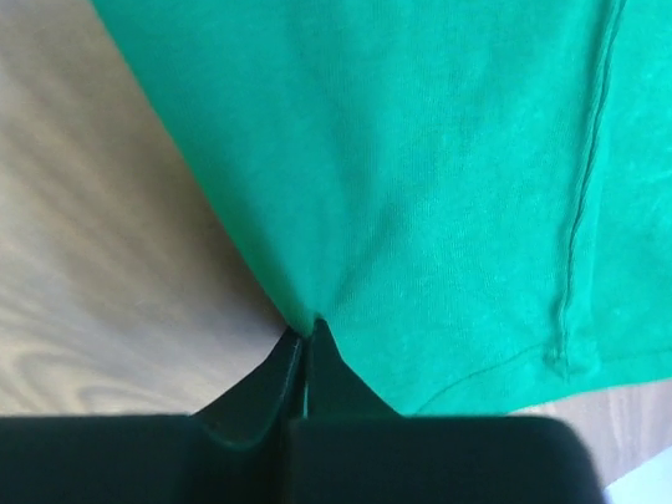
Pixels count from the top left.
State whether the green fabric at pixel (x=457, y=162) appears left or right of the gripper.
right
